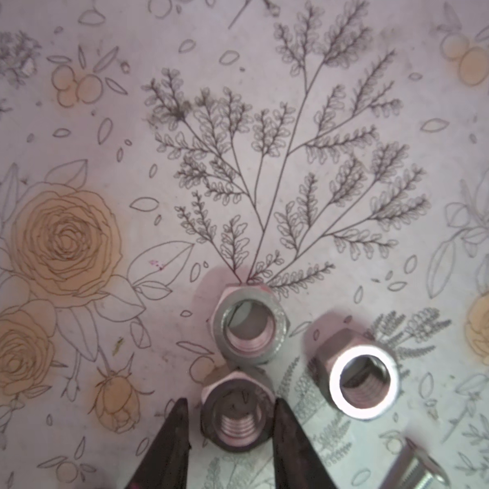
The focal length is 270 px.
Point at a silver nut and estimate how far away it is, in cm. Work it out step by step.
Pixel: (358, 381)
Edge pixels: (334, 404), (378, 346)
Apparent span = √((378 − 334)² + (404 − 346)²) = 73 px
Real span ≈ 2.3 cm
Distance from the camera = focal length × real span / apparent span = 270 × 2.3 / 73 = 8.5 cm
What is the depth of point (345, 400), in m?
0.089
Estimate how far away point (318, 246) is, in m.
0.093
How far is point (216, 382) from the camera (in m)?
0.088
